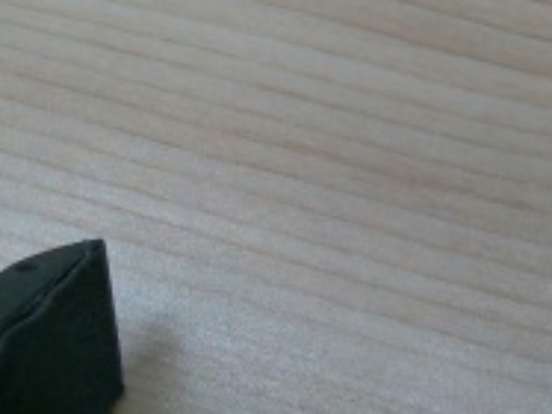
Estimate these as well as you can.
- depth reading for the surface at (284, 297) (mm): 101
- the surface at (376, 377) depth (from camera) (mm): 93
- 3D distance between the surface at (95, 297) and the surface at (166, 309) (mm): 23
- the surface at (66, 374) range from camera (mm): 75
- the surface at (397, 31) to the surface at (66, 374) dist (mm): 86
